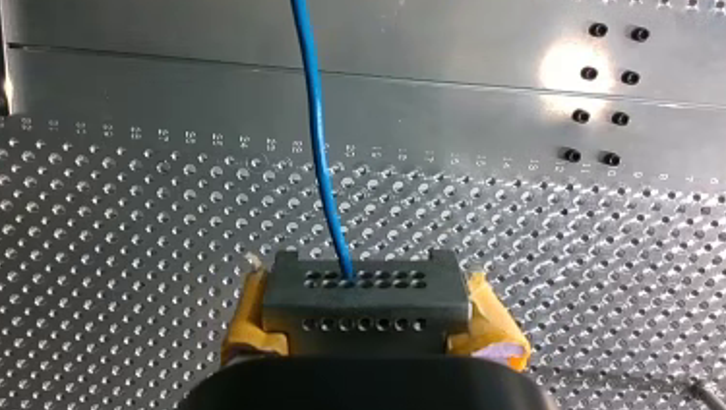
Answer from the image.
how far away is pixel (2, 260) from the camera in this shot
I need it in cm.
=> 46.0 cm from the camera.
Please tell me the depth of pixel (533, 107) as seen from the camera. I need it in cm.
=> It's roughly 43.3 cm from the lens.
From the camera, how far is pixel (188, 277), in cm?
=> The camera is 46.7 cm from pixel (188, 277).
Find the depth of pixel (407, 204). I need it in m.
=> Its depth is about 0.453 m.
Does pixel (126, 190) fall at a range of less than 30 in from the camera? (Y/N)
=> Y.
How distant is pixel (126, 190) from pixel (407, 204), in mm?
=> 216 mm or so.
